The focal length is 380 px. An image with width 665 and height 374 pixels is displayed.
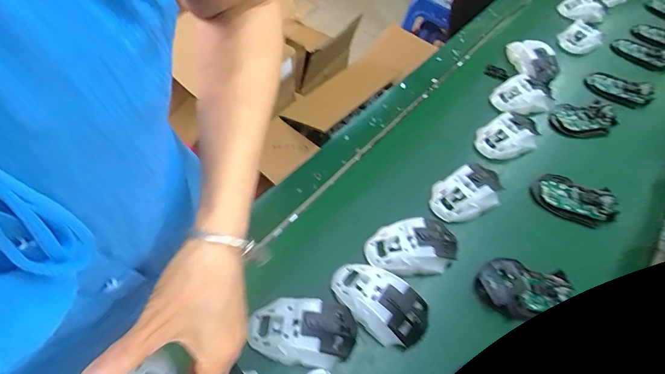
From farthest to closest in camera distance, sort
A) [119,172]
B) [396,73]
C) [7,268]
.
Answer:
1. [396,73]
2. [119,172]
3. [7,268]

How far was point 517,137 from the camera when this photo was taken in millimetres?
566

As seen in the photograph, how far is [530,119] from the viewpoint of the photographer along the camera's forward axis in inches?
24.28

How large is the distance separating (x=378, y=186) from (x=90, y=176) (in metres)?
0.613

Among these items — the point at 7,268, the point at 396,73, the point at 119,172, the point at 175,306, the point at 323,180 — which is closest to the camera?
the point at 7,268

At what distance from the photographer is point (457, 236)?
49.2cm

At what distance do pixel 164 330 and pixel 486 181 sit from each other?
0.435 m

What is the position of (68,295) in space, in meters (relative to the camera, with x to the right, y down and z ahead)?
(-0.124, 0.051, 0.179)

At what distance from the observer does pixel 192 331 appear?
0.236 m

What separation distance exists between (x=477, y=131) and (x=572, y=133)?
0.540 ft

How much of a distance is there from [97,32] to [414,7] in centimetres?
145.0

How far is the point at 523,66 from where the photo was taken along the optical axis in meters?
0.679

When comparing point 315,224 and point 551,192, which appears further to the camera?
point 315,224

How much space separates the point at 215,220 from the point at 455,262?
33.2 cm

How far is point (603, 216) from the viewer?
535 mm

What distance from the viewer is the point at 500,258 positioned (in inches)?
18.84

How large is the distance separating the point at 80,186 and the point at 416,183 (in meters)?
0.583

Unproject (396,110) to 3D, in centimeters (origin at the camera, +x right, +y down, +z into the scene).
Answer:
(10.3, -12.3, 61.6)

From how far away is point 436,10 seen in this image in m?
1.303

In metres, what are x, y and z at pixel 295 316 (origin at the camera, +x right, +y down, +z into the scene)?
(-0.038, 0.136, 0.402)

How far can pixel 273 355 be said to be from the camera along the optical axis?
0.396 metres

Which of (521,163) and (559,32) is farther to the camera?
(559,32)

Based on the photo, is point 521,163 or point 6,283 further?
point 521,163
